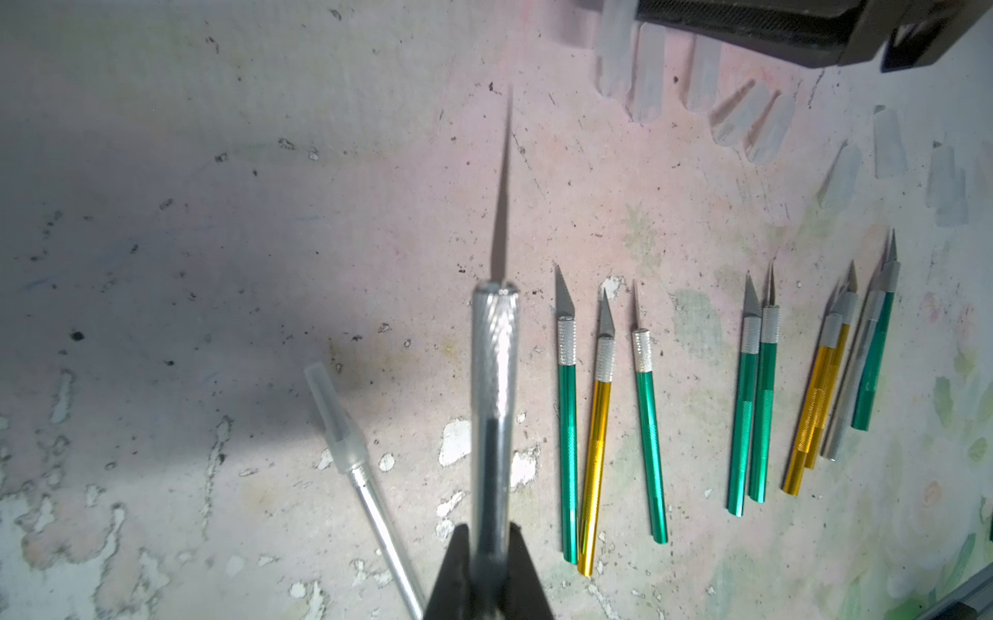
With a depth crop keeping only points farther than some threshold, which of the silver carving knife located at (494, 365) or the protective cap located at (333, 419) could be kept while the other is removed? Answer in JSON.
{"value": "the protective cap"}
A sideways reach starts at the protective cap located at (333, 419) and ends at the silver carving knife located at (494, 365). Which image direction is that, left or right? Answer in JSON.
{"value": "right"}
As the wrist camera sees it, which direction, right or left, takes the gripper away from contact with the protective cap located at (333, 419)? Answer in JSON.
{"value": "right"}
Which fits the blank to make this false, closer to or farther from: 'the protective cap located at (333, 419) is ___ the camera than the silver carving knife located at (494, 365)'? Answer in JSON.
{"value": "closer to"}
